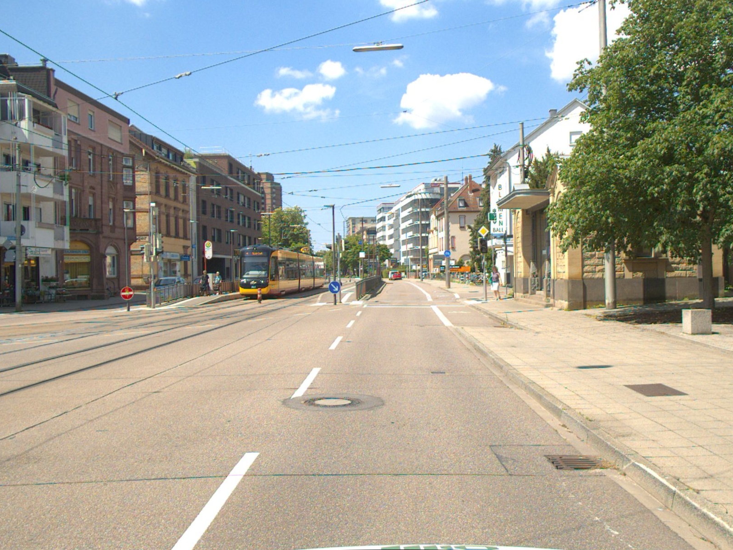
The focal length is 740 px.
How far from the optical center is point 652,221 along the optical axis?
19312mm

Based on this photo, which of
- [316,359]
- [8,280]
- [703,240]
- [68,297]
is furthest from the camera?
[68,297]

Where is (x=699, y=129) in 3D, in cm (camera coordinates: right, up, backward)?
(792, 329, -1724)

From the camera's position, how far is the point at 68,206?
48818mm

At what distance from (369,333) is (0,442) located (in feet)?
39.9

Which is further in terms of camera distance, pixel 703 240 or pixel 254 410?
pixel 703 240

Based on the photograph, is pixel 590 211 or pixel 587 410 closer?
pixel 587 410

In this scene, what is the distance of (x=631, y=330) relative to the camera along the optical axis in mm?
16935

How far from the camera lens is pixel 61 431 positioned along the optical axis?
7691 mm

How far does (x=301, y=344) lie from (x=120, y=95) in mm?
6641

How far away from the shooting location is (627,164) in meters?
18.7

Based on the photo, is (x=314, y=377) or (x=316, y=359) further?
(x=316, y=359)

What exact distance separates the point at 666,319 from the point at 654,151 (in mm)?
4761

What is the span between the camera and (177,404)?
363 inches

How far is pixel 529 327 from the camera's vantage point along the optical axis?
66.2 ft

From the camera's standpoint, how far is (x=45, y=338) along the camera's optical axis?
842 inches

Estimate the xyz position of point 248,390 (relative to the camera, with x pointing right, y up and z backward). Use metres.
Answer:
(-1.61, -1.50, -10.16)

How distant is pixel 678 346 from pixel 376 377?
19.7 feet

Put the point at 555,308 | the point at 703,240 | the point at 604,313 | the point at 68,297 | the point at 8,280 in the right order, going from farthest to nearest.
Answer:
the point at 68,297 → the point at 8,280 → the point at 555,308 → the point at 604,313 → the point at 703,240

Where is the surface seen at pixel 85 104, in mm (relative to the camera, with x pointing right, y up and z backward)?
(-20908, 12083, -56109)

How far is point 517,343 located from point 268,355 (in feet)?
17.0

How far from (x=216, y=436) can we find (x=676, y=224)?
1402cm

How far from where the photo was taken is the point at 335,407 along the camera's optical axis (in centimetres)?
862
